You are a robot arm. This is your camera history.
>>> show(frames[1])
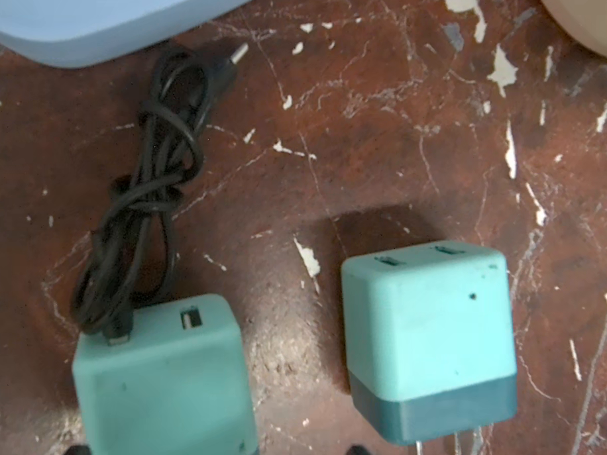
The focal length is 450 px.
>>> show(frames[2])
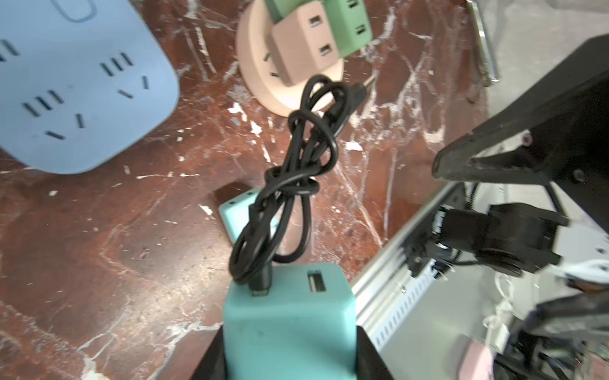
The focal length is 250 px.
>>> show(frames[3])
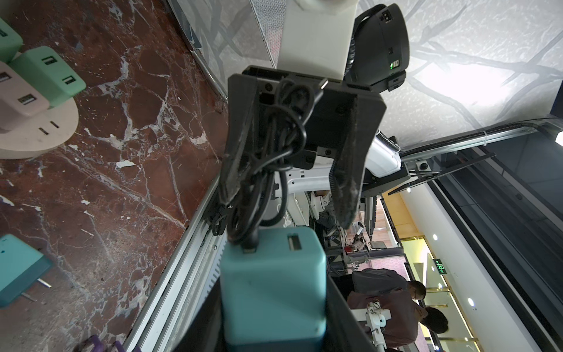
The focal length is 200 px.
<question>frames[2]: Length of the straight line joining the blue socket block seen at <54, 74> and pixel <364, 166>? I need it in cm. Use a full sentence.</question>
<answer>A straight line from the blue socket block seen at <54, 74> to pixel <364, 166> would be 29.0 cm long.</answer>
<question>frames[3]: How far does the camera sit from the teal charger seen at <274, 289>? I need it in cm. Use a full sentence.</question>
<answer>Seen from the camera, the teal charger seen at <274, 289> lies at a depth of 7.0 cm.</answer>
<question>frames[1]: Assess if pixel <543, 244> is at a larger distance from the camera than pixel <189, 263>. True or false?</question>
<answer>true</answer>
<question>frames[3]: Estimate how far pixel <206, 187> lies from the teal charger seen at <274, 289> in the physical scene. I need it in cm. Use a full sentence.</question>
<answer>Measured in 3D, the distance from the teal charger seen at <274, 289> to pixel <206, 187> is 43.2 cm.</answer>
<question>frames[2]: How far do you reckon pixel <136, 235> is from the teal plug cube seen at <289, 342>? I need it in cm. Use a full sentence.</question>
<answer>A string stretched from pixel <136, 235> to the teal plug cube seen at <289, 342> would measure 16.9 cm.</answer>
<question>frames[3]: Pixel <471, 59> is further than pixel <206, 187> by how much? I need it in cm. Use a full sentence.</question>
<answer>The depth gap between pixel <206, 187> and the farther pixel <471, 59> is 8.4 cm.</answer>
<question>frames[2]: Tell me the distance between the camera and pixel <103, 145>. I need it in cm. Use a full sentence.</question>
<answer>Seen from the camera, pixel <103, 145> lies at a depth of 14.7 cm.</answer>
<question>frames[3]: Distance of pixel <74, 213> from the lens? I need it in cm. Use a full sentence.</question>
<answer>Measured from the camera, pixel <74, 213> is 23.8 cm away.</answer>
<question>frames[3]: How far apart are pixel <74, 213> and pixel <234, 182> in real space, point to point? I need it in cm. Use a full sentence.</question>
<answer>The direct distance between pixel <74, 213> and pixel <234, 182> works out to 26.4 cm.</answer>
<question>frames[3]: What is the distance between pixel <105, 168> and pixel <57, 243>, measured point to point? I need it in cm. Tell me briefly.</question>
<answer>Straight-line distance, pixel <105, 168> to pixel <57, 243>: 10.0 cm.</answer>
